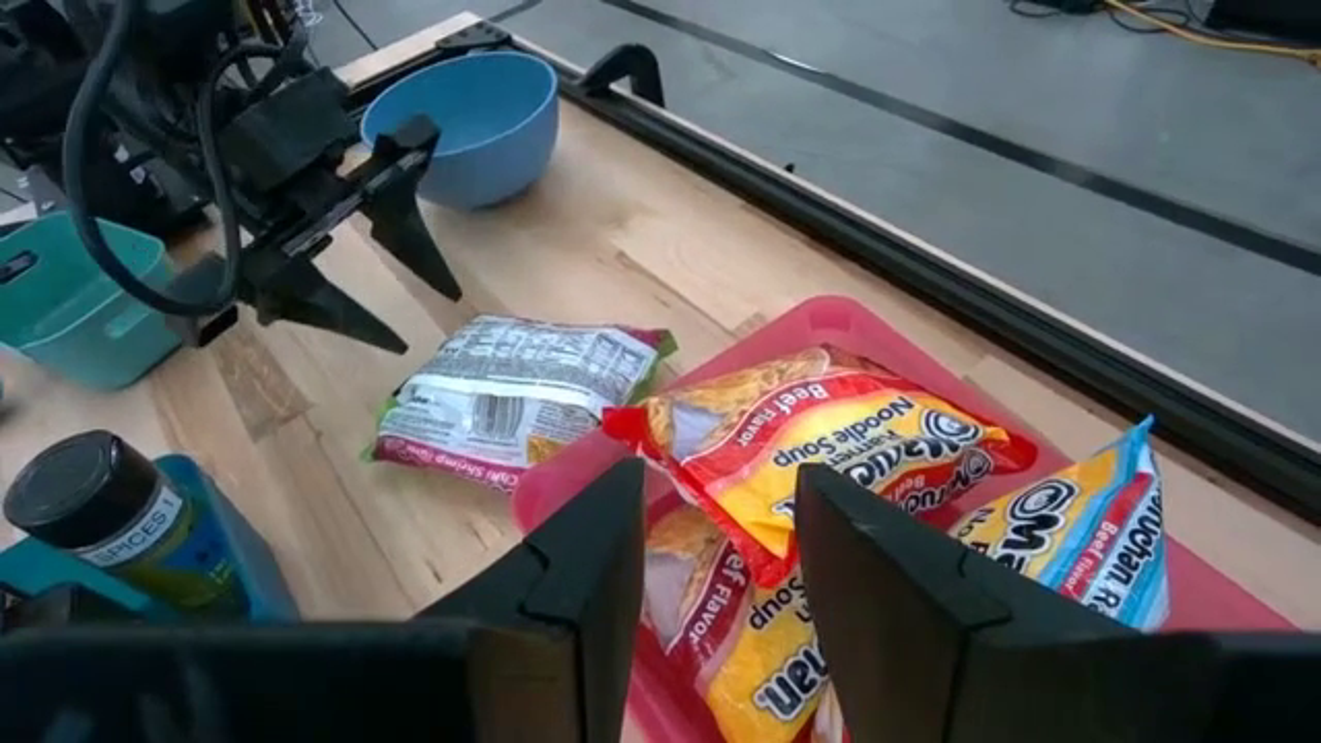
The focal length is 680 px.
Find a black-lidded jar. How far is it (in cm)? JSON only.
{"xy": [93, 502], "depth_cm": 25.9}
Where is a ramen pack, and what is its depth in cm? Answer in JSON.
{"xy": [814, 405], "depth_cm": 27.5}
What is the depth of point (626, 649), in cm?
8.7
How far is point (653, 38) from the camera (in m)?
2.685
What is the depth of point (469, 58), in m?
0.524
